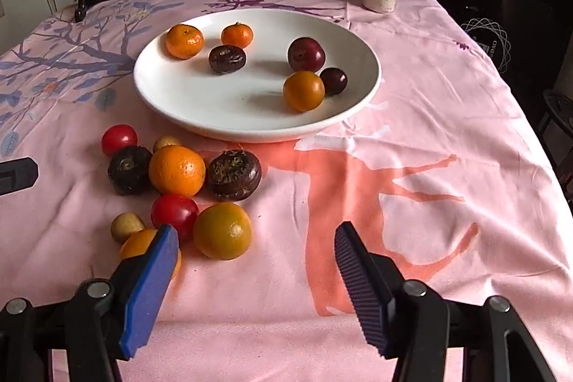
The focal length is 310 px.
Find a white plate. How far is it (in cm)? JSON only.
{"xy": [213, 111], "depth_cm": 28.4}
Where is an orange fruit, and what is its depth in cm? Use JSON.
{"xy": [303, 91], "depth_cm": 26.0}
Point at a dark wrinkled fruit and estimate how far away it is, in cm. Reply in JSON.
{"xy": [228, 59], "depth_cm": 31.7}
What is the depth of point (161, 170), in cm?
20.3
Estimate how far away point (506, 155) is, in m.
0.233
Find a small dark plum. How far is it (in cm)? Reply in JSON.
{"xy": [333, 81], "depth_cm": 28.2}
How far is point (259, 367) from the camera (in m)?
0.133
